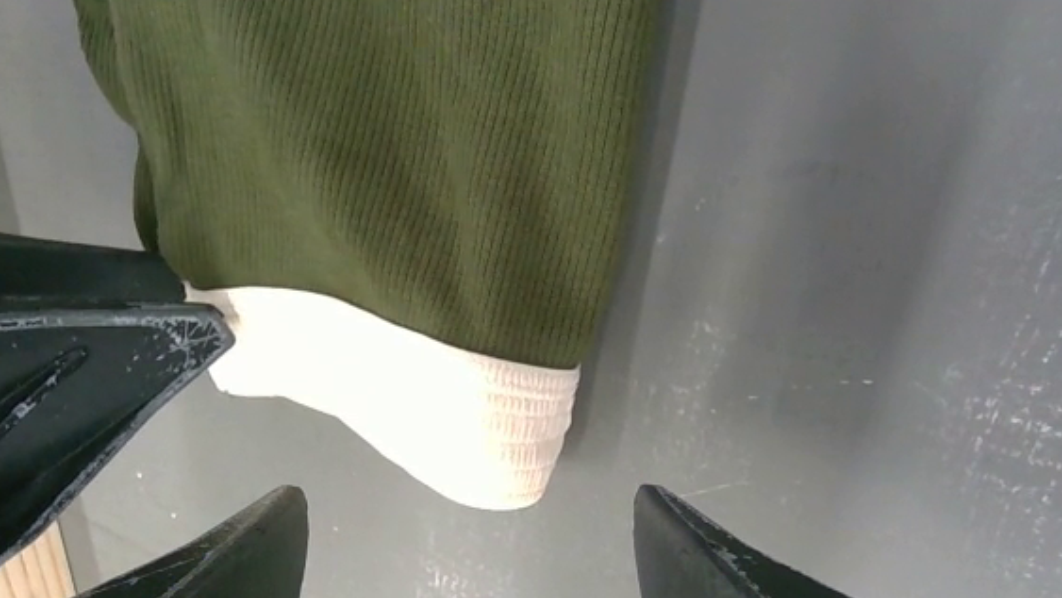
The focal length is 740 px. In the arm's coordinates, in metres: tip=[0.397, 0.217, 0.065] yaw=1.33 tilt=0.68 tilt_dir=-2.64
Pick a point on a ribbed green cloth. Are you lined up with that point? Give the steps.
Ribbed green cloth: pixel (381, 125)
Going straight down, the gripper lands at: (531, 445)
Gap right in the image ~ -0.038 m
Gap up in the image ~ 0.069 m
Image right, in the arm's axes = (cos(yaw), sin(yaw)) = (cos(1.33), sin(1.33)) = (0.238, 0.971)
Image up, in the arm's axes = (-sin(yaw), cos(yaw)) = (-0.971, 0.238)
Move = gap right * image right + gap up * image up = -0.038 * (0.238, 0.971) + 0.069 * (-0.971, 0.238) = (-0.076, -0.020) m
New position = tip + move = (0.397, 0.217) + (-0.076, -0.020) = (0.321, 0.197) m
Distance to move = sqrt((-0.076)**2 + (-0.020)**2) = 0.079 m
Lined up (within 0.02 m)? 0.079 >= 0.02, so no
